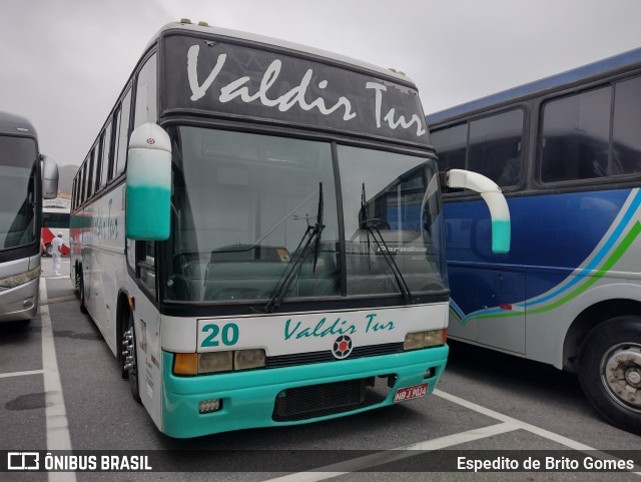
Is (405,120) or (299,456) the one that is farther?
(405,120)

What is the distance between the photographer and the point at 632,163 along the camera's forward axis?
4.32 metres

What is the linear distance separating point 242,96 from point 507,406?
3.82m

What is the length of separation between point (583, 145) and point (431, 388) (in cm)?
271

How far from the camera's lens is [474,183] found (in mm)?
4375

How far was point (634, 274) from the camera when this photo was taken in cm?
424

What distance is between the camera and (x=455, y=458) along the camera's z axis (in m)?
3.67

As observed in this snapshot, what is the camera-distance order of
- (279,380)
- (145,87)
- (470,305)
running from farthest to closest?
(470,305) → (145,87) → (279,380)

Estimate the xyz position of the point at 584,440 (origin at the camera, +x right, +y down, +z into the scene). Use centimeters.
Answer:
(217, 164, 413)

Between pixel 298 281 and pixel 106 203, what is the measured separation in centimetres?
355

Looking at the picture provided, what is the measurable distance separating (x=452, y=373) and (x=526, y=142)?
2.83 meters

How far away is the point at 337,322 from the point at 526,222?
8.76ft

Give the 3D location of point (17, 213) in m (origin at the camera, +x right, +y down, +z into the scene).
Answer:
(-4.32, -0.39, 7.15)

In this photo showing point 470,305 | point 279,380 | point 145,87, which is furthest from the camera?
point 470,305

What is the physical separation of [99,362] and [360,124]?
454cm

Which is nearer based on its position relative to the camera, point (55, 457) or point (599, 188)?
point (55, 457)

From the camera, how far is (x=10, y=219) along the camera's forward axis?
7008 mm

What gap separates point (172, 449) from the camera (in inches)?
147

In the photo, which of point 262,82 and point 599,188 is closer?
point 262,82

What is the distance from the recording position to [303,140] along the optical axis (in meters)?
3.77

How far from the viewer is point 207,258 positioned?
10.8 feet

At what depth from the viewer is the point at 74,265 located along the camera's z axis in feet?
38.9

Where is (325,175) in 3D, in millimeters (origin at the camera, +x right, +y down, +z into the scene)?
(34, -489, 3766)
